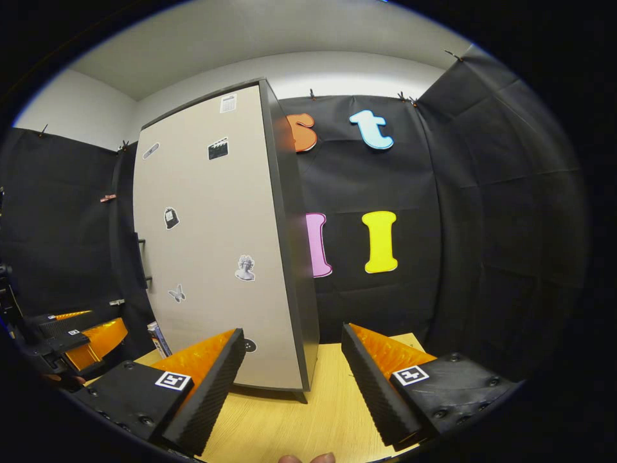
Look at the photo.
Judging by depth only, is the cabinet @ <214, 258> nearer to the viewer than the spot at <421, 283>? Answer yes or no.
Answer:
yes
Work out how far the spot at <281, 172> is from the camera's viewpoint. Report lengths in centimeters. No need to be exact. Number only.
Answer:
36
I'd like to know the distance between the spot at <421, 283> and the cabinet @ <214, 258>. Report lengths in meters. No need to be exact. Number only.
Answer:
0.91
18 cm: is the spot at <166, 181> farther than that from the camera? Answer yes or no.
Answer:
yes
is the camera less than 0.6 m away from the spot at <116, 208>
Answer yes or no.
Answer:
no
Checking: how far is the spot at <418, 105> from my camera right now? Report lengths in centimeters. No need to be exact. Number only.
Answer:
82
